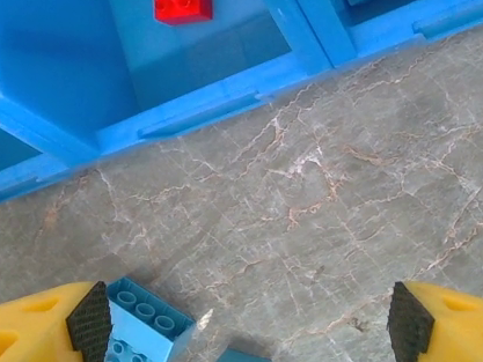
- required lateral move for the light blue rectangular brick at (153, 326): Left
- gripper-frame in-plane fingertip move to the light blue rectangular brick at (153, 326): 6.0 centimetres left; 16.6 centimetres down
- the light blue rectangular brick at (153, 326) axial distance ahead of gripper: 13.6 centimetres
